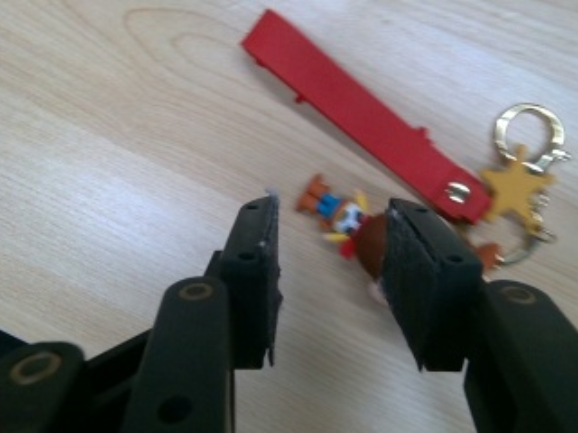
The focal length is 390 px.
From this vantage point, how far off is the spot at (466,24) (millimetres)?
~146 millimetres

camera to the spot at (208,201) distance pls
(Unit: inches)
~6.2 inches

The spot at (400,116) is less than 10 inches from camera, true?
Yes

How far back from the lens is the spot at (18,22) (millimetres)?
~158 millimetres

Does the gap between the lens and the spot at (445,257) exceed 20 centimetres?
No

